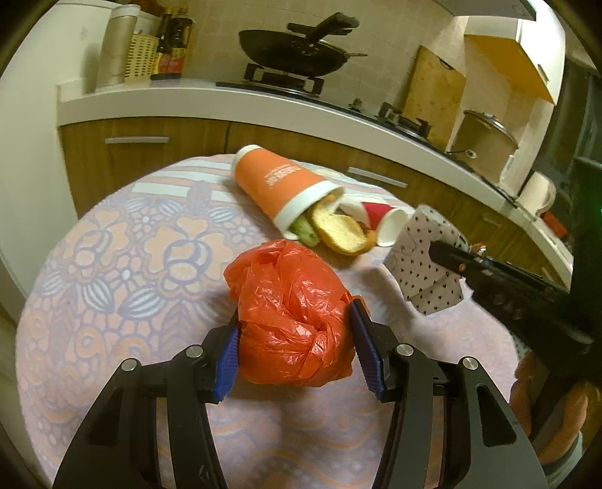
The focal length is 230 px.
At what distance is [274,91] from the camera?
37.4 cm

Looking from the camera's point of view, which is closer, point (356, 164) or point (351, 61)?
point (356, 164)

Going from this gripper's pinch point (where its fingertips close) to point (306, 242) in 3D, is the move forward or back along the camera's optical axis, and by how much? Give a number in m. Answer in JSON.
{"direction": "forward", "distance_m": 0.097}

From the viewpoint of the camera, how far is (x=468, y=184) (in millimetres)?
453

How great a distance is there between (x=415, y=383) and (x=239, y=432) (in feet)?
0.338

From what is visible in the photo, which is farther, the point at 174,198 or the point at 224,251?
the point at 174,198

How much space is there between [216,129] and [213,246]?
25.0 cm

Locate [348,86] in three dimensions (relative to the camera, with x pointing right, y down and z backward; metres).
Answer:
(0.194, -0.665, -0.759)

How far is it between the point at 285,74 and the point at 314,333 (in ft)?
2.163

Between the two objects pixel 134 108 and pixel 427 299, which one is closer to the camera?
pixel 427 299

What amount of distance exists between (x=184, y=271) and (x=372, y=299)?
166 mm

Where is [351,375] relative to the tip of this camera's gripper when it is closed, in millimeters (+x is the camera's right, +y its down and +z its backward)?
(36, 55, -13)

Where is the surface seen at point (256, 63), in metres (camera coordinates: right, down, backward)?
(-0.124, -0.516, -0.479)

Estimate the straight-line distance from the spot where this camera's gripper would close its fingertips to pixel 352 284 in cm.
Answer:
9.4

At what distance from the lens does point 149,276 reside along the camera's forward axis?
0.151 meters

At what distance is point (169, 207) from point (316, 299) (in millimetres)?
186

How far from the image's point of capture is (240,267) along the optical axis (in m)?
0.128

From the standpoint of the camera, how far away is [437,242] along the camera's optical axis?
0.164 m

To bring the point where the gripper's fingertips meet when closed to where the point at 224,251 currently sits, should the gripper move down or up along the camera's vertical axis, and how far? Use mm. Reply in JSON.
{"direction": "up", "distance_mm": 33}

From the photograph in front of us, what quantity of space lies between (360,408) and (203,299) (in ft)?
0.442

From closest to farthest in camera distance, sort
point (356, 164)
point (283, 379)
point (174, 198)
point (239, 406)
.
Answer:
point (283, 379)
point (239, 406)
point (174, 198)
point (356, 164)

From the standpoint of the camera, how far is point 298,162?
38.1cm

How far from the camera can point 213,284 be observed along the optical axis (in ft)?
0.546

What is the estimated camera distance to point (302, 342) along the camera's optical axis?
92 mm

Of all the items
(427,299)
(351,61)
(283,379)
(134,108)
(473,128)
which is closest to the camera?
(283,379)

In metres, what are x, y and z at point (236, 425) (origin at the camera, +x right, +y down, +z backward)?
(-0.037, 0.101, -0.101)

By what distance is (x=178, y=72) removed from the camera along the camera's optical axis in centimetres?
53.7
